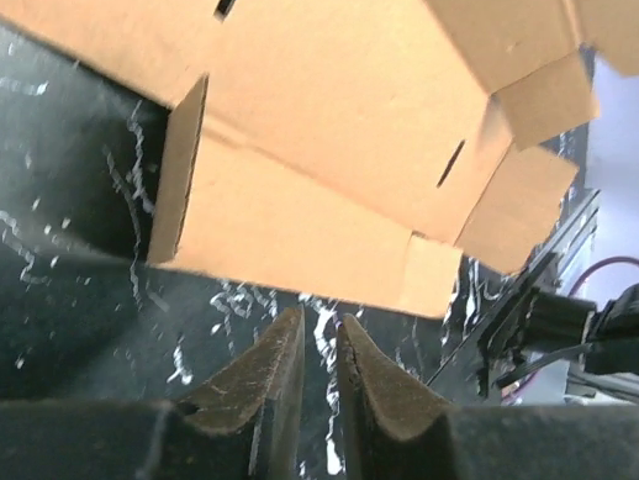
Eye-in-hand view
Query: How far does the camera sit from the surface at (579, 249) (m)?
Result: approx. 0.640 m
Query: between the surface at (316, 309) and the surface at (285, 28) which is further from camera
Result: the surface at (316, 309)
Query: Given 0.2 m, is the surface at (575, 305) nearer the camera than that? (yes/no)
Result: no
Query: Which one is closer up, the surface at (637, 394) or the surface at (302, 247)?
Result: the surface at (302, 247)
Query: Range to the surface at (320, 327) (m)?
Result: approx. 0.236 m
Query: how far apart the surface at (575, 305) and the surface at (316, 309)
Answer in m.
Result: approx. 0.325 m
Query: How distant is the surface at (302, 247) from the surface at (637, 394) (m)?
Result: approx. 0.687 m
